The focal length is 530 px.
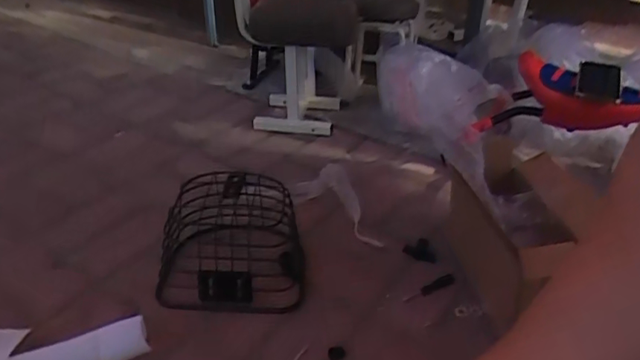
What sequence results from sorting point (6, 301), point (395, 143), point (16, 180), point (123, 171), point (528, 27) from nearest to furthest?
point (6, 301) < point (16, 180) < point (123, 171) < point (395, 143) < point (528, 27)

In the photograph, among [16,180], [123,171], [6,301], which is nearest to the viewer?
[6,301]

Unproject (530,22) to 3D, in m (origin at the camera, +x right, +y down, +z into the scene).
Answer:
(0.521, -0.390, 1.322)

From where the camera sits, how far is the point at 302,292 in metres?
0.84

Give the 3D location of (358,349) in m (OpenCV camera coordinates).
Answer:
(0.056, 0.249, 0.780)

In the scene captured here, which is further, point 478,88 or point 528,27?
point 528,27

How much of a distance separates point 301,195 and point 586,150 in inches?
24.11

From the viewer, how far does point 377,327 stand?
0.81 m

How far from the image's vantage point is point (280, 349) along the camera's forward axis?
77.4 centimetres

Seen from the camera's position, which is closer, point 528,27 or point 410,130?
point 410,130

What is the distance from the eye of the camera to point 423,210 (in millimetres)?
1017

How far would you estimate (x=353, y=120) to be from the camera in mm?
1246

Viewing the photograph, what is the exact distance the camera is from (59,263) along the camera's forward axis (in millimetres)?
915

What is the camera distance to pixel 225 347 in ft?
2.52

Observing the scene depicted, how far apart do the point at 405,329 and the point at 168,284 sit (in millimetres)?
382

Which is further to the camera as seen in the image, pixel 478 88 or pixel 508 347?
pixel 478 88

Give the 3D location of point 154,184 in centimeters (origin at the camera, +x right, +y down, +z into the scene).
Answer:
(-33.8, 0.8, 108.8)

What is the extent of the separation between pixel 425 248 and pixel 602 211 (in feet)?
2.27

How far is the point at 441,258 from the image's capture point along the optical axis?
0.92 metres

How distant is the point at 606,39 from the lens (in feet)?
3.69

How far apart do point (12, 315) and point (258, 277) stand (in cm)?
39.7

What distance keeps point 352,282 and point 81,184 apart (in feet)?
1.82

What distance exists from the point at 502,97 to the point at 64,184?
2.832 ft
